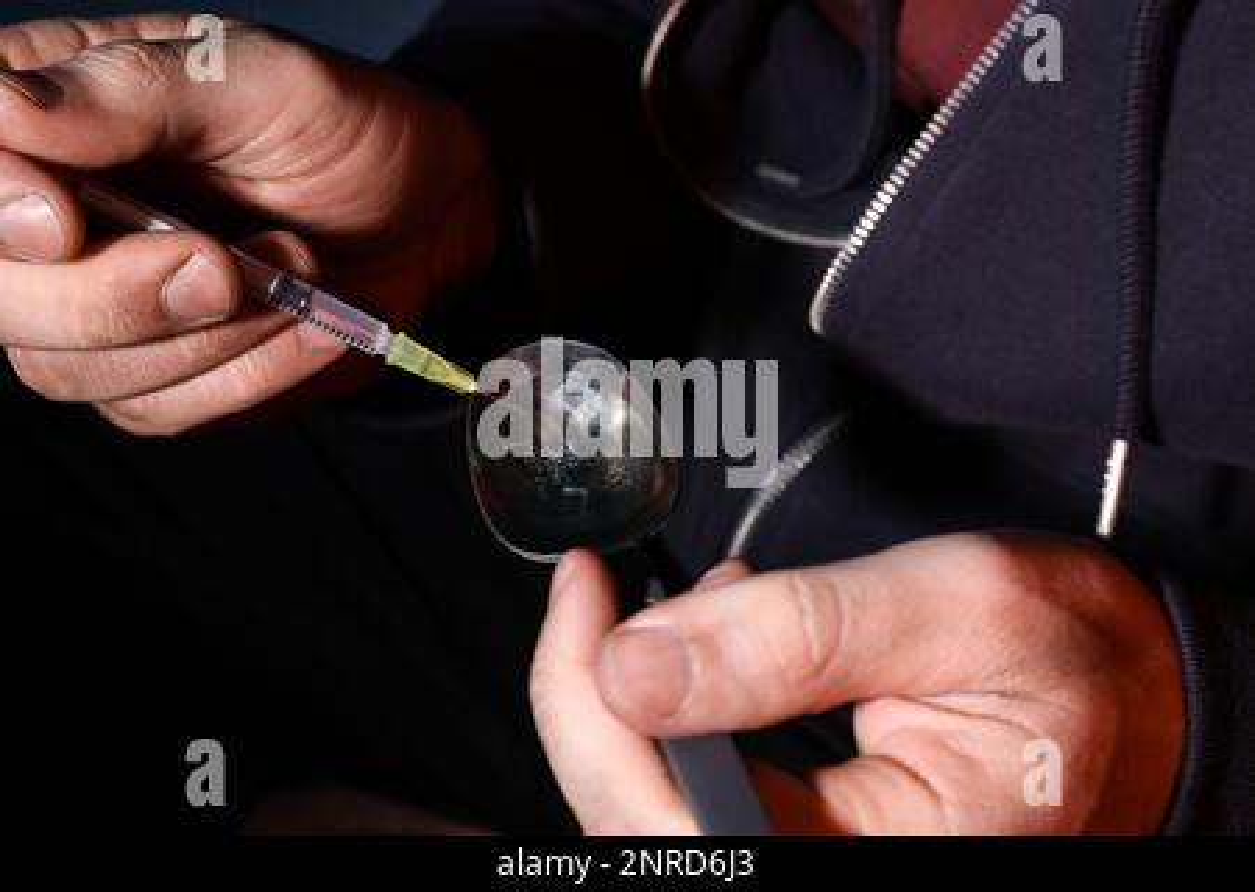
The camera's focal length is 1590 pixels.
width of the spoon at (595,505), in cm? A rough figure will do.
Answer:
3 cm
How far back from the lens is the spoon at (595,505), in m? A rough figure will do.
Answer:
0.29 m
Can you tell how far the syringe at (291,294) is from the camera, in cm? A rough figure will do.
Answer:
29 cm
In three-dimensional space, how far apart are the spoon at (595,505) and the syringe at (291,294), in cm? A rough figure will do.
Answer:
7 cm
